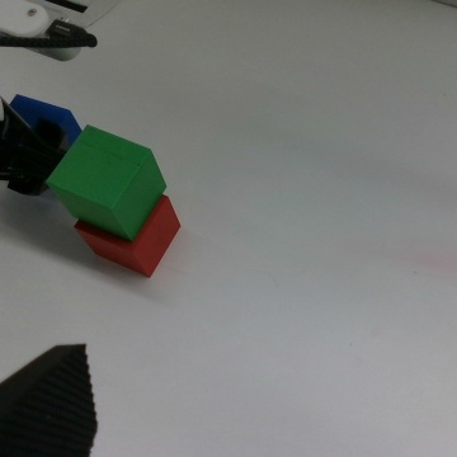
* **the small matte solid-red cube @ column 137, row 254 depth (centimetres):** 42.1
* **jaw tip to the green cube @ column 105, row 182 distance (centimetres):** 29.5
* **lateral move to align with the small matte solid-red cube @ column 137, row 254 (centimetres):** left 10.8
